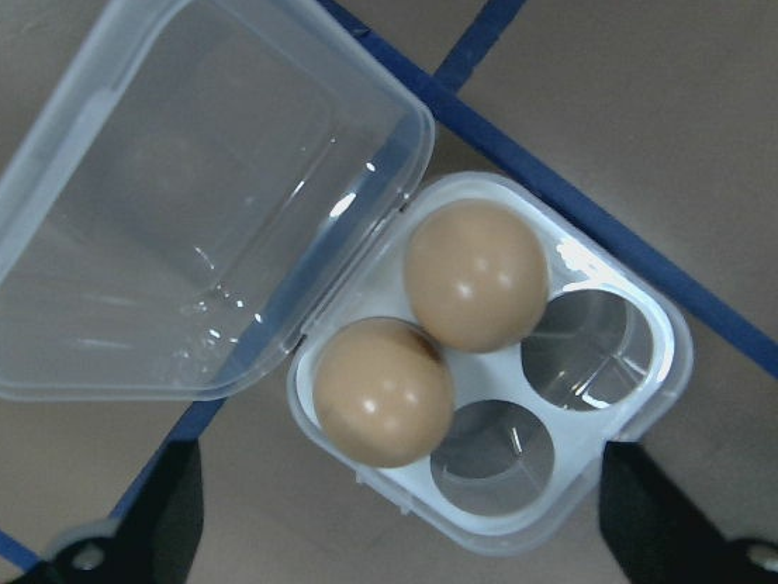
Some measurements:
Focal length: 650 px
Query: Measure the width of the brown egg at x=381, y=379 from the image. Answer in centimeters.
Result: 3.9 cm.
